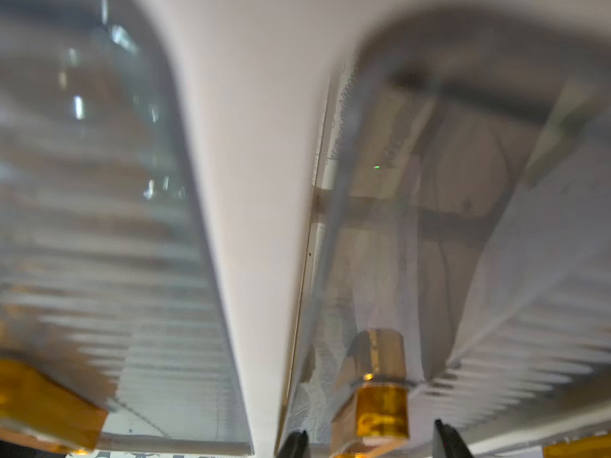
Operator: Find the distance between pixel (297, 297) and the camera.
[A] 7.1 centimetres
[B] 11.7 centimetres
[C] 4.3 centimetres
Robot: [A] 7.1 centimetres
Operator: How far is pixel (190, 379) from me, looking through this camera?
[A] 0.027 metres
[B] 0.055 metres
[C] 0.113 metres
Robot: [C] 0.113 metres
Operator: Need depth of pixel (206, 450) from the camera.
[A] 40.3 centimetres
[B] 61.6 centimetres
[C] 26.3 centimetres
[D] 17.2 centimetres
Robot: [D] 17.2 centimetres
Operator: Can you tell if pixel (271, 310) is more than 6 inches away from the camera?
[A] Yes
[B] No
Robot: [B] No
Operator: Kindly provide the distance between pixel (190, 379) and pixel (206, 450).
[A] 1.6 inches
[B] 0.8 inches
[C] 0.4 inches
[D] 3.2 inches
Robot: [D] 3.2 inches
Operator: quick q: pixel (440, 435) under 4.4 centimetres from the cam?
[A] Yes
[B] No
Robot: [B] No
